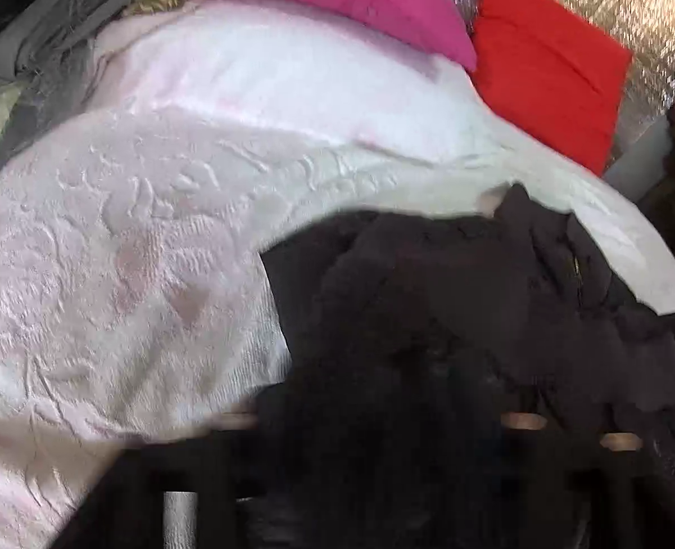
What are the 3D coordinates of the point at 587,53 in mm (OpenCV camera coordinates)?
(531, -488, 484)

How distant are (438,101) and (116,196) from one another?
34.5cm

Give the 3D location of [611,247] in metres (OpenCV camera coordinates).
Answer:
(0.369, -0.036, 0.358)

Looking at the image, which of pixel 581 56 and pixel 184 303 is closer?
pixel 184 303

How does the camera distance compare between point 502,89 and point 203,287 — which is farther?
point 502,89

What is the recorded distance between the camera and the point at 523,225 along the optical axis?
27.5cm

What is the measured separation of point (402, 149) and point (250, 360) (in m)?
0.258

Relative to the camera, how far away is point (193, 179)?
24.2 centimetres

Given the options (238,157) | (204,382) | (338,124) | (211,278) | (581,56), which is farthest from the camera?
(581,56)

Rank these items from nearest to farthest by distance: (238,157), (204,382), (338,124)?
1. (204,382)
2. (238,157)
3. (338,124)

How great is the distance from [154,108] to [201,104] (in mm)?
51

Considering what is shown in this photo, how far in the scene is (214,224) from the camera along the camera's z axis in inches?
8.75

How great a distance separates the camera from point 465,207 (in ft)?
0.985

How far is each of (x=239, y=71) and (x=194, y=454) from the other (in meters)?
0.366

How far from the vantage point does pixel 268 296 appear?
20.0cm

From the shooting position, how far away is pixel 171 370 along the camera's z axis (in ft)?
0.537

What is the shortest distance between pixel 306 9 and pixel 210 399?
0.397 m

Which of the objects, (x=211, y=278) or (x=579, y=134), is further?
(x=579, y=134)

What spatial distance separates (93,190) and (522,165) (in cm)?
47.2

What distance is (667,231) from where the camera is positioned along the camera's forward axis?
72.8 centimetres

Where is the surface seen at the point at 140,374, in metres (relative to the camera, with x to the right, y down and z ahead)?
(-0.107, 0.053, 0.158)

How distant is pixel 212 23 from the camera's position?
0.296 metres

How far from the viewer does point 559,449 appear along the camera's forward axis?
6.0cm
